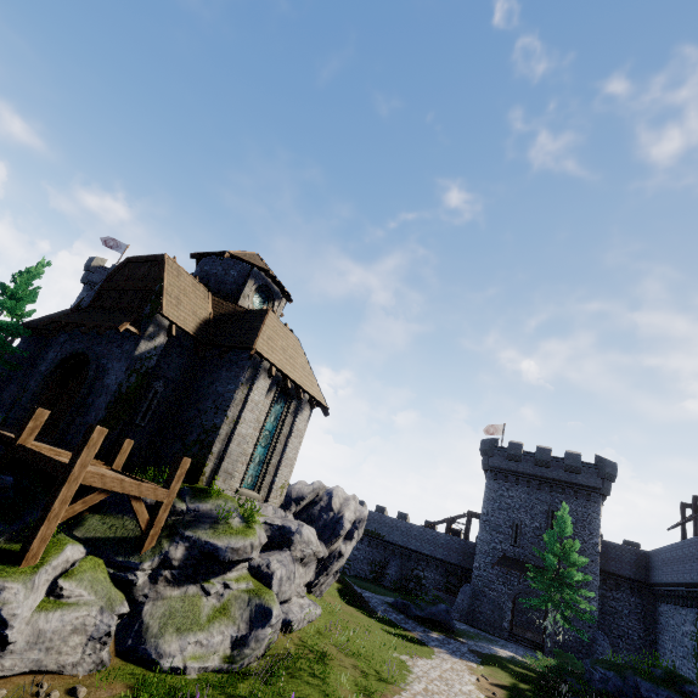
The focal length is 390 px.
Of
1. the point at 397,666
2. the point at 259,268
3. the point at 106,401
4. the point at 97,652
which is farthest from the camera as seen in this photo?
the point at 259,268

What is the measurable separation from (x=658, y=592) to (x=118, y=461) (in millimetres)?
40498

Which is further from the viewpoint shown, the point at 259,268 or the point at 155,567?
the point at 259,268

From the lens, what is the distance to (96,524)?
11089mm

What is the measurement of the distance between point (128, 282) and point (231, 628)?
574 inches

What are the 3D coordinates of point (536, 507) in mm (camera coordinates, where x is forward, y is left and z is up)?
(37714, -17843, -15190)

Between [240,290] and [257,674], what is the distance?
1650cm

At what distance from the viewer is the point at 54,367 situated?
1640 centimetres

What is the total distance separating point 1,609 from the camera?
24.6 ft

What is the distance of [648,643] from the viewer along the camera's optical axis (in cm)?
3263

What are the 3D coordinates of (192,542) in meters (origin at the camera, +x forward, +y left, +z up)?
(11.67, 4.78, -5.91)

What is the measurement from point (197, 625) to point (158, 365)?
376 inches

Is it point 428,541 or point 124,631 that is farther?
point 428,541

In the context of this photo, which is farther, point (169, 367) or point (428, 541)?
point (428, 541)

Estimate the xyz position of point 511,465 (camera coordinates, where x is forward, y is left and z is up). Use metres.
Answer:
(39.87, -16.31, -11.78)

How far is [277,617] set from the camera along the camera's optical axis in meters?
12.4

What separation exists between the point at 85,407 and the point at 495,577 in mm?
37239

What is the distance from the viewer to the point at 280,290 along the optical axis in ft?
76.5

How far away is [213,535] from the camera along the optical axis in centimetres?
1203

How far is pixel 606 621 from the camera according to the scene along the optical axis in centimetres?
3429

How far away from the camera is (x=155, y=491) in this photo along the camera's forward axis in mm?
11043

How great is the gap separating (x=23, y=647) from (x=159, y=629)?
10.5 ft

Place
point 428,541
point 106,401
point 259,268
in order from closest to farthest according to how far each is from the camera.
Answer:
point 106,401
point 259,268
point 428,541
